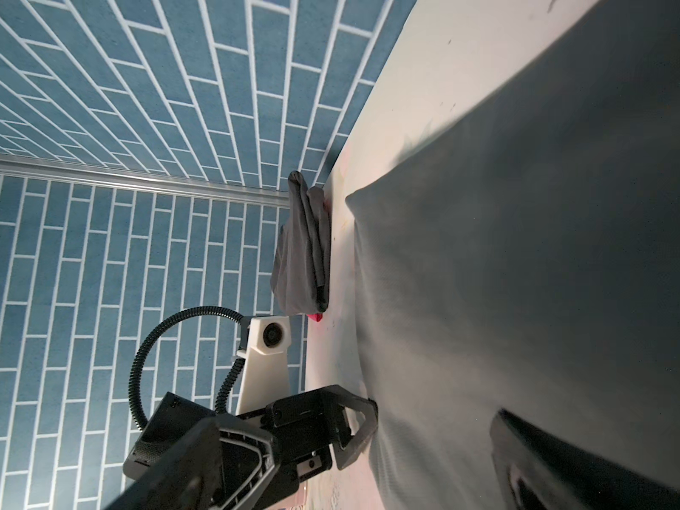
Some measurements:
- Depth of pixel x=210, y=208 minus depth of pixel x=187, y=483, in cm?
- around 65.9 cm
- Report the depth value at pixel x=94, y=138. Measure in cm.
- around 54.7 cm
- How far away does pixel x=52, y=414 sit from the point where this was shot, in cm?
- around 61.1 cm
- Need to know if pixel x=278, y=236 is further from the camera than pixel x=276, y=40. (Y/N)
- Y
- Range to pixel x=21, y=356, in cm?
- around 61.4 cm
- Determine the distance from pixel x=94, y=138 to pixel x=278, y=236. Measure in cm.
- around 37.3 cm
